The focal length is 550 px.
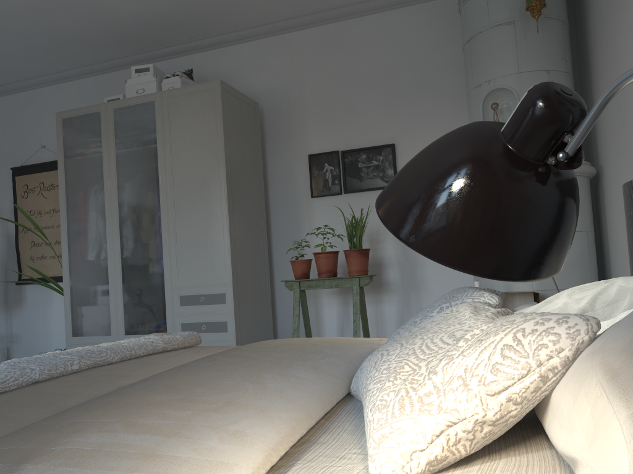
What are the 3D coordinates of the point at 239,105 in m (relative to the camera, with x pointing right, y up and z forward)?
(-0.56, 1.04, 4.01)

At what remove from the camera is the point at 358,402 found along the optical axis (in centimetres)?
118

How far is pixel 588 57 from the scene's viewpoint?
3.34 meters

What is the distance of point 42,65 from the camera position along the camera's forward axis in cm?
487

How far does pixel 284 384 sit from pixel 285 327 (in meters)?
3.27

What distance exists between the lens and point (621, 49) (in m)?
2.47

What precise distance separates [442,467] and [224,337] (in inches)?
121

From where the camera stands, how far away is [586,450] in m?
0.59

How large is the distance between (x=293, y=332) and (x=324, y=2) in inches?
96.2

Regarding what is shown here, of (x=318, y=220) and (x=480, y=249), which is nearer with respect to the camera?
(x=480, y=249)

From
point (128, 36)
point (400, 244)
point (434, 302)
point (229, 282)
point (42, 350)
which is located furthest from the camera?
point (42, 350)

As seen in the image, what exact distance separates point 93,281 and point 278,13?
3957mm

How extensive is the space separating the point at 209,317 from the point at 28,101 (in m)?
3.18

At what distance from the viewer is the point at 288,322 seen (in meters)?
4.34

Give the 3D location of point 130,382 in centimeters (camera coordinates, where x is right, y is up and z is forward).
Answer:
(-50, -36, 147)

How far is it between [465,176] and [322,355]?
1069 mm

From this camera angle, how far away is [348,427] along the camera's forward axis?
3.28ft

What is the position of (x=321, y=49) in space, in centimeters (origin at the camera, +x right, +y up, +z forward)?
(4, 155, 430)

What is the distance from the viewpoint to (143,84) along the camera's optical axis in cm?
411

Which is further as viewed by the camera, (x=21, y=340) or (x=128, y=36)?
(x=21, y=340)

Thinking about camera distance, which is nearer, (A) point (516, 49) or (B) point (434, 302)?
(B) point (434, 302)

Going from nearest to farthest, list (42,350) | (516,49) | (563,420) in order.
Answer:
1. (563,420)
2. (516,49)
3. (42,350)

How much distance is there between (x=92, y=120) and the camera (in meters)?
7.07
